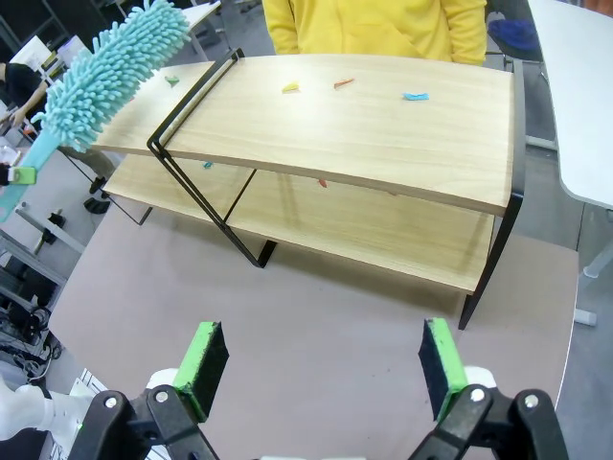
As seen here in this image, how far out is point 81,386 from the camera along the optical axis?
0.76 metres

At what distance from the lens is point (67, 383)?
158.5 cm

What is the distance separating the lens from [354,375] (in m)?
0.54

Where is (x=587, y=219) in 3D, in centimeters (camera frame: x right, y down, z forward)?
(126.9, -9.1, 117.6)

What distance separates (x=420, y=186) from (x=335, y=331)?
1.257ft

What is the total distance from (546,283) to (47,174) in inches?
159.21

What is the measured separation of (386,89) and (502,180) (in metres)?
0.17

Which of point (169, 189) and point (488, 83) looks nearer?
point (488, 83)

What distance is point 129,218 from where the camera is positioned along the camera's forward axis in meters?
1.07

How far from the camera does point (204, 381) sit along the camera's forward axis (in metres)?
0.11

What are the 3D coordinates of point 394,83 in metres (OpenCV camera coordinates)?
(0.102, -0.172, 0.350)

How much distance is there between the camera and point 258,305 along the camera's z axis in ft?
2.27

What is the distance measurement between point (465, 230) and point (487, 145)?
17.6 cm

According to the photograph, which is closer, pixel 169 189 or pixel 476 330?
pixel 476 330

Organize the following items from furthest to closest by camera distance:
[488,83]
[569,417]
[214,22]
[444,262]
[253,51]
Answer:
[214,22], [253,51], [569,417], [444,262], [488,83]

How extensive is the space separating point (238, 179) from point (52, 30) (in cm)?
422.3

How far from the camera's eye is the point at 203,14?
160.1cm

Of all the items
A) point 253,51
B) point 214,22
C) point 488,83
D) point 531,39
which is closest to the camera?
point 488,83

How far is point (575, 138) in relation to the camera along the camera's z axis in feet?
2.02

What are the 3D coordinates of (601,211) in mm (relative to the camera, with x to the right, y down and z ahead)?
(1360, -132, 1159)

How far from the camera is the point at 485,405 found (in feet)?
0.26

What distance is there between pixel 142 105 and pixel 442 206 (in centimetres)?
48.7
